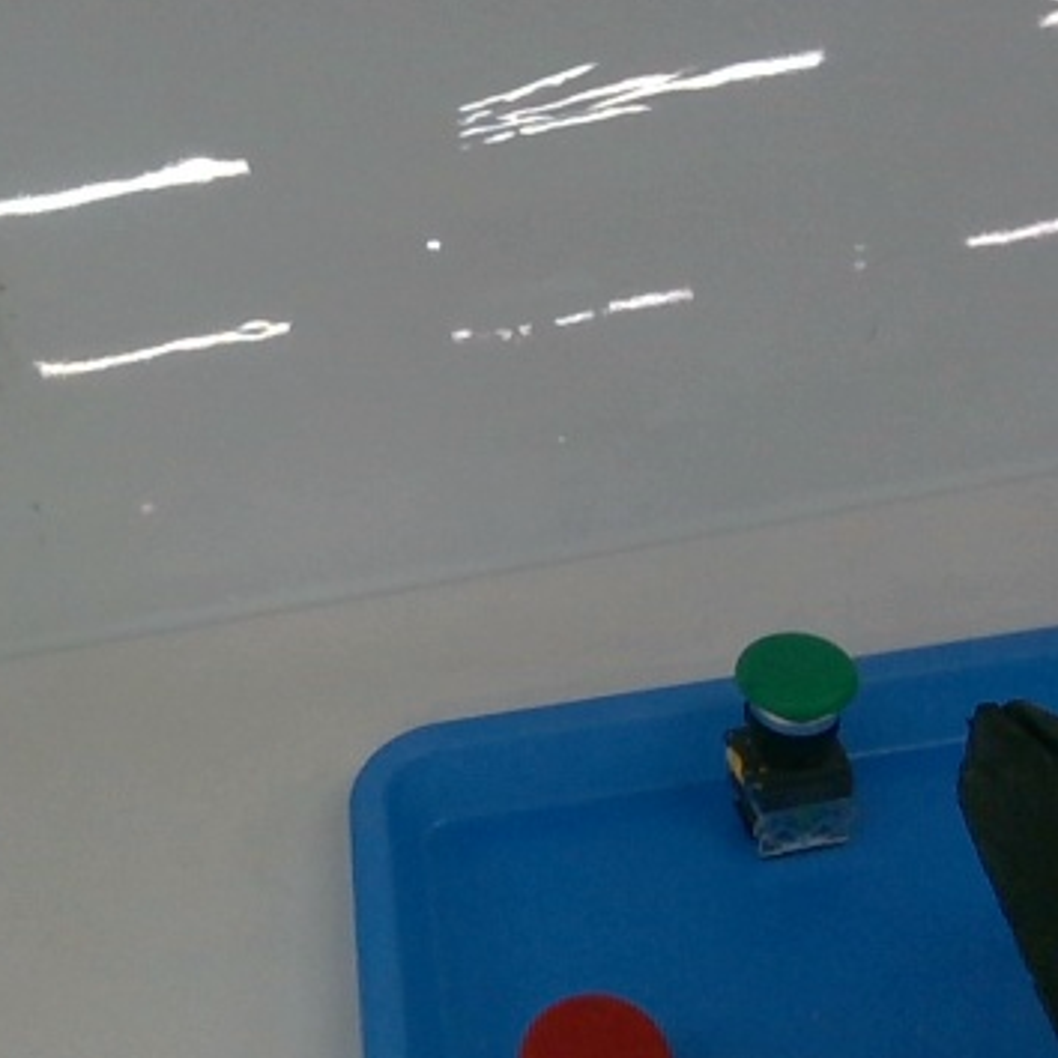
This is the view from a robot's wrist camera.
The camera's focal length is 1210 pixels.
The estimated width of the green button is 4 cm.
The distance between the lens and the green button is 39 cm.
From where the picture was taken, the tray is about 44 cm away.
